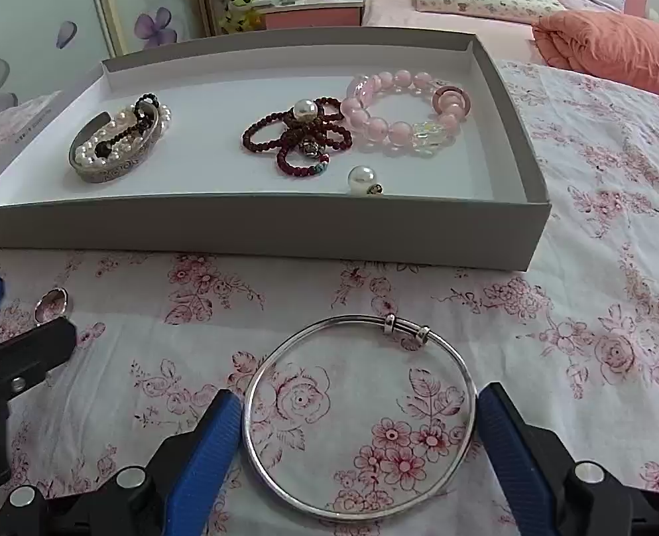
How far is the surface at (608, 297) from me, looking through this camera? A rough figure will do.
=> approximately 14 centimetres
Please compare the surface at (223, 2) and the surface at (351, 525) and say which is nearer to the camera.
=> the surface at (351, 525)
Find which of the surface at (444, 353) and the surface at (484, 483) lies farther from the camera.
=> the surface at (444, 353)
